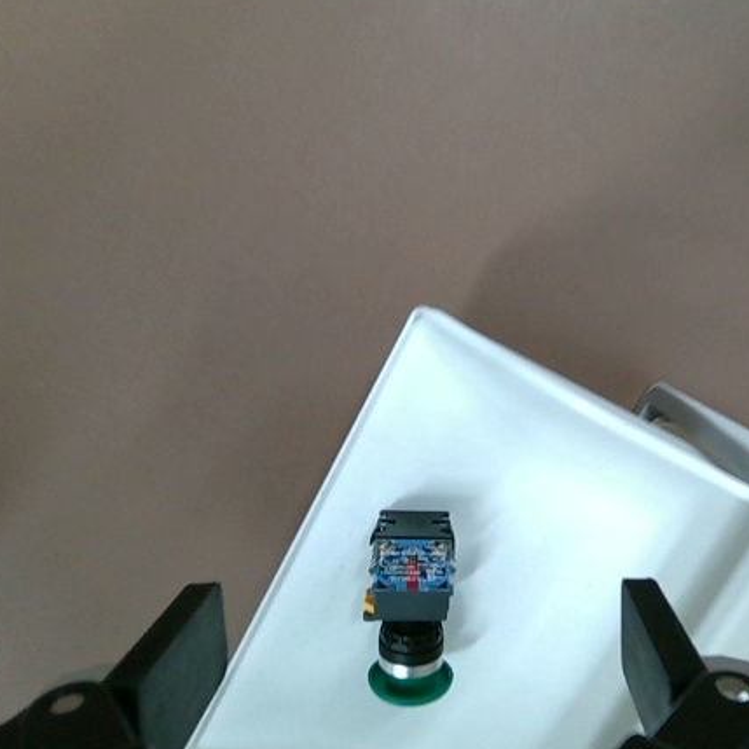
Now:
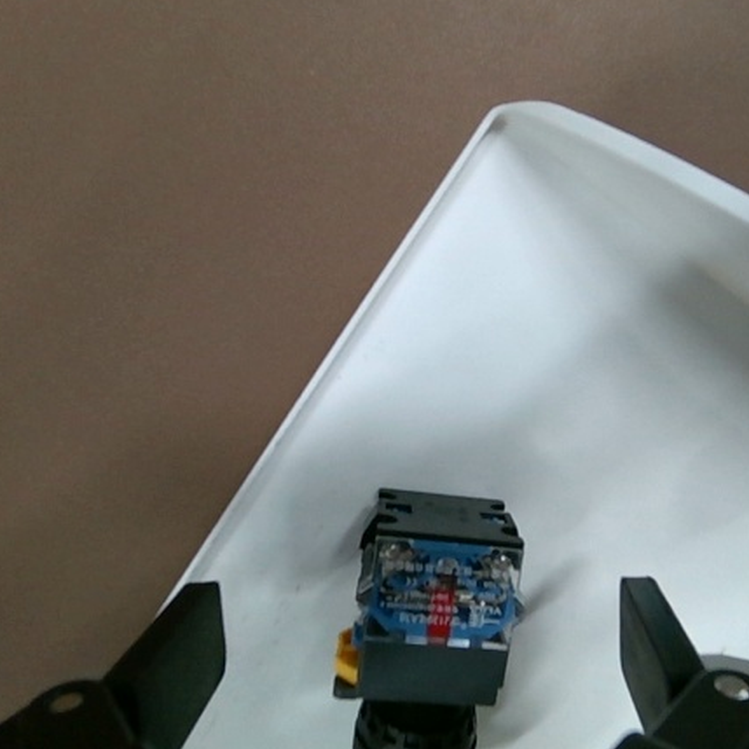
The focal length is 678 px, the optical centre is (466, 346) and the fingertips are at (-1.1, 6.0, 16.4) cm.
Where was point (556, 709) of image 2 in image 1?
[492, 627]
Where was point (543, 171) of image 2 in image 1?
[447, 341]
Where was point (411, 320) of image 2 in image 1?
[388, 421]
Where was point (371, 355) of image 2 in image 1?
[368, 440]
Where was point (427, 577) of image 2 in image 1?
[403, 557]
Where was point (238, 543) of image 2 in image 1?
[308, 546]
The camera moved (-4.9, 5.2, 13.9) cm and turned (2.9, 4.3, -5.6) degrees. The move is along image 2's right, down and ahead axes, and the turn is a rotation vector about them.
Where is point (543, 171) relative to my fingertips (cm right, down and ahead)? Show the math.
Match in image 1: (447, 341)
Lens distortion: small
Corrected for the turn = (447, 341) rotated by (-2.9, -4.3, 5.6) degrees = (395, 371)
Disparity in y = 371 − 171 = 200 px
Pixels from centre = 371 − 346 = 25 px
Depth = (focal length × move down − pixels from centre × move ahead) ÷ disparity = (678 × 5.2 − 25 × 13.9) ÷ 200 = (3525.6 − 347.5) ÷ 200 = 3178.1 ÷ 200 = 15.9 cm
Right of the camera = (x − centre x) × depth ÷ focal length = (543 − 466) × 15.9 ÷ 678 = 1.8 cm
Down from the camera = (y − centre y) × depth ÷ focal length = (171 − 346) × 15.9 ÷ 678 = -4.1 cm
From the fingertips = (right, down, depth) − fingertips = (1.8, -4.1, 15.9) − (-1.1, 6.0, 16.4) = (2.9, -10.1, -0.5) cm
Between the fingers? no
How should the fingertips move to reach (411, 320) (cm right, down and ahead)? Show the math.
Match in image 1: (388, 421)
Lens distortion: small
Corrected for the turn = (388, 421) rotated by (-2.9, -4.3, 5.6) degrees = (326, 446)
Disparity in y = 446 − 320 = 126 px
Pixels from centre = 446 − 346 = 100 px
Depth = (focal length × move down − pixels from centre × move ahead) ÷ disparity = (678 × 5.2 − 100 × 13.9) ÷ 126 = (3525.6 − 1390) ÷ 126 = 2135.6 ÷ 126 = 16.9 cm
Right of the camera = (x − centre x) × depth ÷ focal length = (411 − 466) × 16.9 ÷ 678 = -1.4 cm
Down from the camera = (y − centre y) × depth ÷ focal length = (320 − 346) × 16.9 ÷ 678 = -0.6 cm
From the fingertips = (right, down, depth) − fingertips = (-1.4, -0.6, 16.9) − (-1.1, 6.0, 16.4) = (-0.3, -6.6, 0.5) cm
Between the fingers? no
